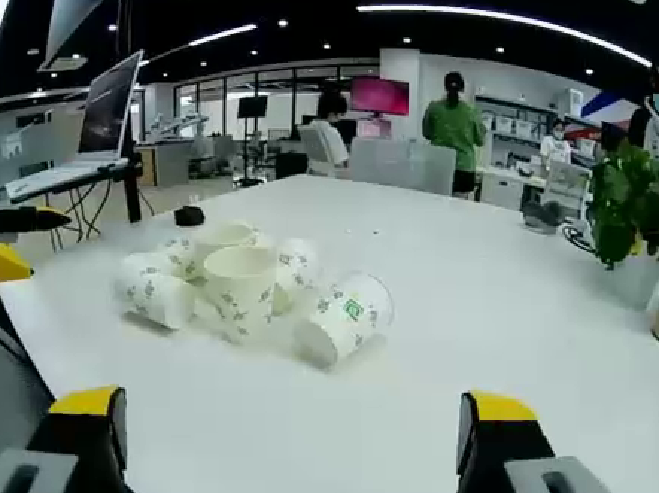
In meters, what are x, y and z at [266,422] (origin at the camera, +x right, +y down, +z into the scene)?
(-0.045, 0.136, 0.213)

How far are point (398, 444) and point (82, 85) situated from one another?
694.8 cm

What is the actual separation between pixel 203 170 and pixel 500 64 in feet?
17.43

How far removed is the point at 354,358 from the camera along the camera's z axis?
0.968 ft

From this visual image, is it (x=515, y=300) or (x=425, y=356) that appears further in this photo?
(x=515, y=300)

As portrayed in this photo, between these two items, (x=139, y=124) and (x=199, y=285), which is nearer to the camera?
(x=199, y=285)

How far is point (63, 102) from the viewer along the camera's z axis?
391.7 centimetres

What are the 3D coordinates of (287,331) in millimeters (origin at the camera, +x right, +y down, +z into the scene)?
(-44, 92, 329)

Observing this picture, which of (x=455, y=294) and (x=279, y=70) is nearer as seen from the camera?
(x=455, y=294)

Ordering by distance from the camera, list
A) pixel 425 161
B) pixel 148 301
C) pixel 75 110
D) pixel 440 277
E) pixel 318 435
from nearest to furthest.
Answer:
pixel 318 435, pixel 148 301, pixel 440 277, pixel 425 161, pixel 75 110

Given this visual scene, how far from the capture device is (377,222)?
0.73 metres

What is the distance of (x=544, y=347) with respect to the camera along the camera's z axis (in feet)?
1.00

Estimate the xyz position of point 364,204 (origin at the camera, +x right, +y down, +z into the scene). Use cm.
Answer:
(10.0, -11.7, 88.4)

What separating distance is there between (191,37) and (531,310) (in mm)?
5401

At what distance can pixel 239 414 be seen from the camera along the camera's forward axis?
21.6 cm

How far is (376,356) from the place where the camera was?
0.979 feet

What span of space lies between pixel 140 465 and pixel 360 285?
0.805 ft

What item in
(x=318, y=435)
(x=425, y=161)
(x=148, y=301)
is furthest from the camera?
(x=425, y=161)

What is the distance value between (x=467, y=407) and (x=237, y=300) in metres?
0.22

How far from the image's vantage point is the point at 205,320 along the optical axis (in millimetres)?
327

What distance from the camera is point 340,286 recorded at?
0.30 m

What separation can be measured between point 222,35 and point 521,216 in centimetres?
447.3

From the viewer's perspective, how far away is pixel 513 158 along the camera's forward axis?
4.22m
